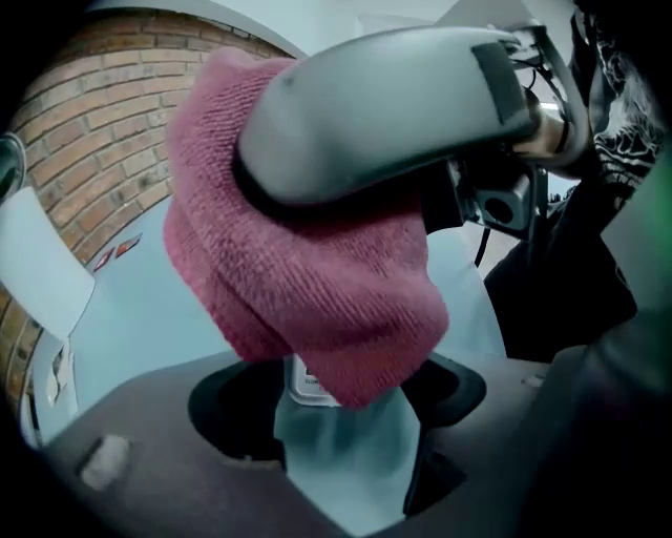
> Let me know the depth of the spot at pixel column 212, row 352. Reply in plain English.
0.087 m from the camera.
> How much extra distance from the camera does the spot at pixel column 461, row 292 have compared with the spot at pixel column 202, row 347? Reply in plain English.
Something like 0.062 m.
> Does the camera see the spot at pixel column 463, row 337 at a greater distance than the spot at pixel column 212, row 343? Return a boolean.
true
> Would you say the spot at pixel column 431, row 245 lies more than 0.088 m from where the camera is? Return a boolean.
true
